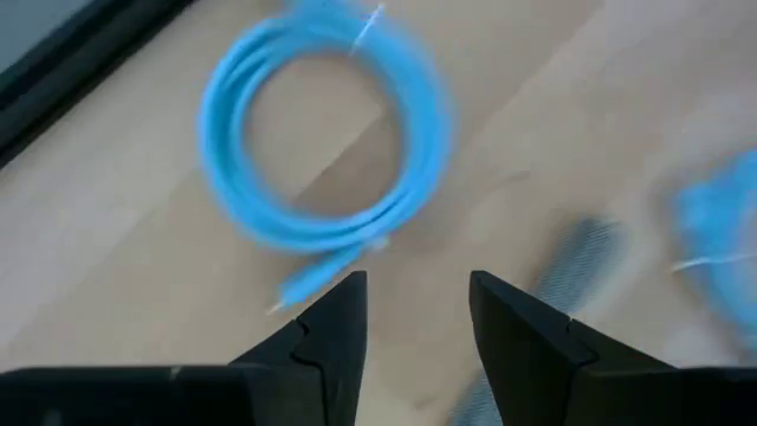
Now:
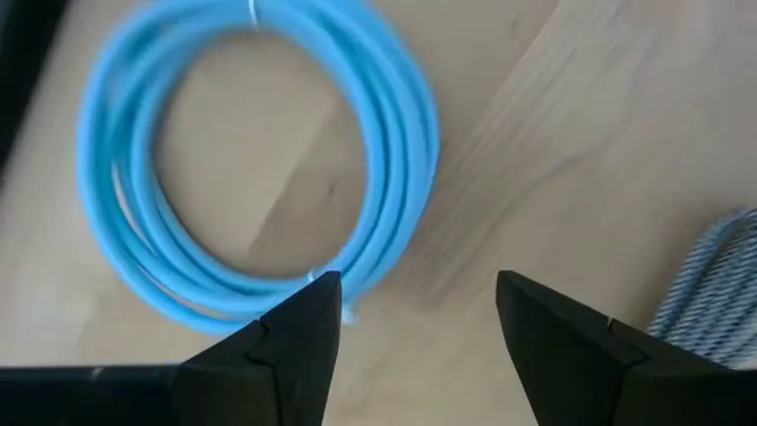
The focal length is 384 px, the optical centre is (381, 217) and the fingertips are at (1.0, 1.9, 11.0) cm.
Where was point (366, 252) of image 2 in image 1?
[390, 213]
